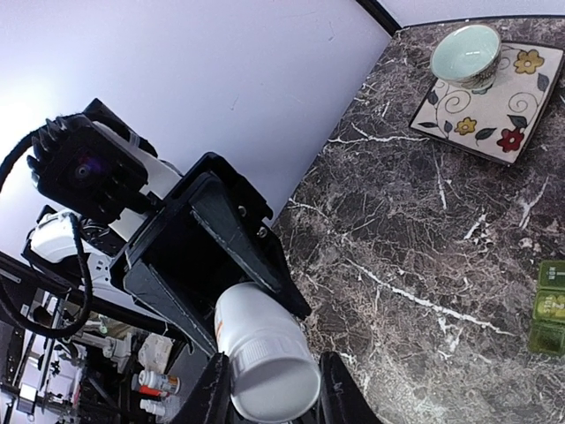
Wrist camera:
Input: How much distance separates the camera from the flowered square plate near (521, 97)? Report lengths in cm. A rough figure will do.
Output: Roughly 29 centimetres
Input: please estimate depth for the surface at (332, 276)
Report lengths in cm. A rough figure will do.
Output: Roughly 47 centimetres
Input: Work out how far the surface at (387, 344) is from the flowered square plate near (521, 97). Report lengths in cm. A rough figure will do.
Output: Roughly 37 centimetres
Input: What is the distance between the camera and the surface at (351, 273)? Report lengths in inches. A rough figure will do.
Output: Roughly 17 inches
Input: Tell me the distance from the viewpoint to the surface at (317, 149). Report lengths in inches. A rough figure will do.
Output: Roughly 29 inches
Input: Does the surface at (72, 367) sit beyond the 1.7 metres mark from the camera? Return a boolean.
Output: True
